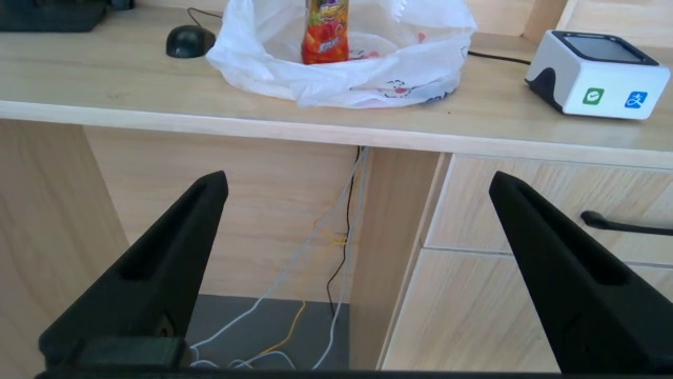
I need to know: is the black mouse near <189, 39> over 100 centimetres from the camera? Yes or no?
no

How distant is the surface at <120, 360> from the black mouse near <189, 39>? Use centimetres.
48.6 centimetres

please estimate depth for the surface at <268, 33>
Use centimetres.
45.3 centimetres

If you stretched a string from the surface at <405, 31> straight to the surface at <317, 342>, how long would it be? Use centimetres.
96.4 centimetres

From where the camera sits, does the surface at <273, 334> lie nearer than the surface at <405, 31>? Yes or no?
no

